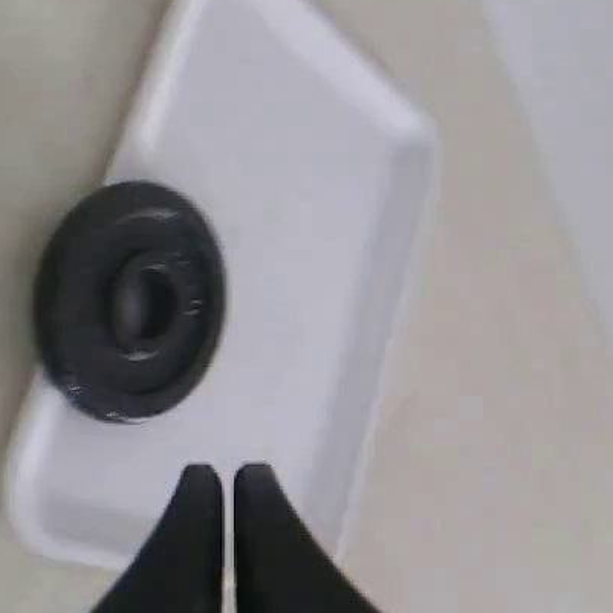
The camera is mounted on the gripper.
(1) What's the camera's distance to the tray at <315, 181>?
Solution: 389 millimeters
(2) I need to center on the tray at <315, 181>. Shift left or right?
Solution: right
